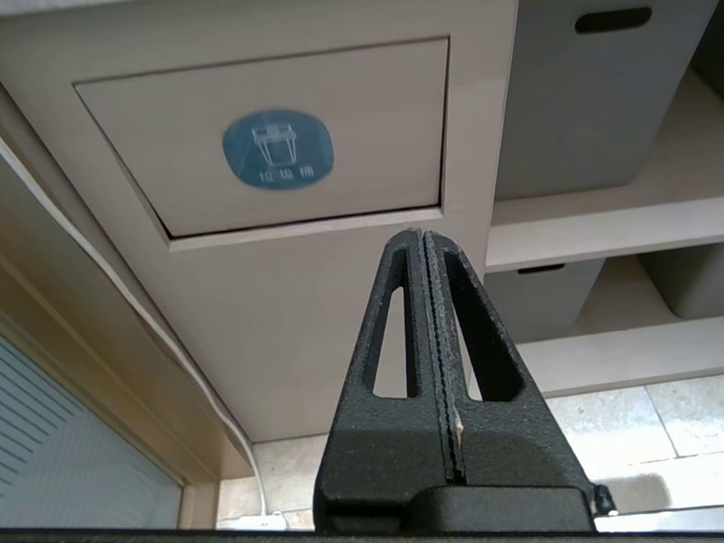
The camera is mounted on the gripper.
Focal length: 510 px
The true width of the blue sticker is 98 mm.
